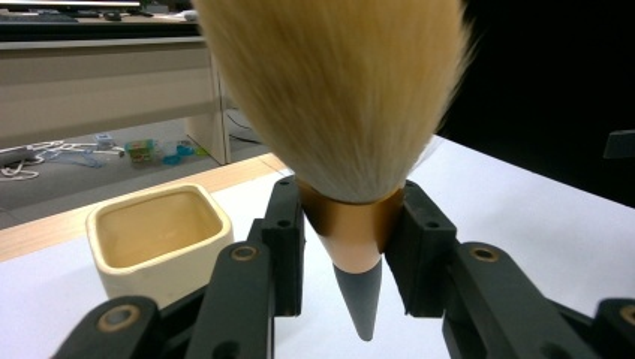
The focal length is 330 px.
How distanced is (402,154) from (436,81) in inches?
0.65

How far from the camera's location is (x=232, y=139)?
1996 millimetres

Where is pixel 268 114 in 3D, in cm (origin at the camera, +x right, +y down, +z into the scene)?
(-0.9, -1.2, 6.2)

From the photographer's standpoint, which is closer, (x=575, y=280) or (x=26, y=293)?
(x=26, y=293)

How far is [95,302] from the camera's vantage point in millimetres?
283

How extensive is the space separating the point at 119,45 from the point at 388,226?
1529 millimetres

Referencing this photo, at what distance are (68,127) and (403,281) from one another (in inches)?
62.79

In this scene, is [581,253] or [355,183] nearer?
[355,183]

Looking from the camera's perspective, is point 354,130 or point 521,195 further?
point 521,195

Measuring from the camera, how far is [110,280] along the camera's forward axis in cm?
18.1

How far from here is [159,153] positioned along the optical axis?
1822 millimetres

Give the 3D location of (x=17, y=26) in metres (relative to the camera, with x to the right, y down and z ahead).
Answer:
(-0.679, -0.348, 0.735)

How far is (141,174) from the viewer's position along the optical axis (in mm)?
1669

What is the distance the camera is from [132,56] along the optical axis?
1.318 metres

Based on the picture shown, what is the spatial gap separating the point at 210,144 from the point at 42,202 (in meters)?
0.786

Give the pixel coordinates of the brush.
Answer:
[337,96]

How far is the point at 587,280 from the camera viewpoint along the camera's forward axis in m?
0.346

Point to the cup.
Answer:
(158, 240)

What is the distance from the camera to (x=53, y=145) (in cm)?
182.8
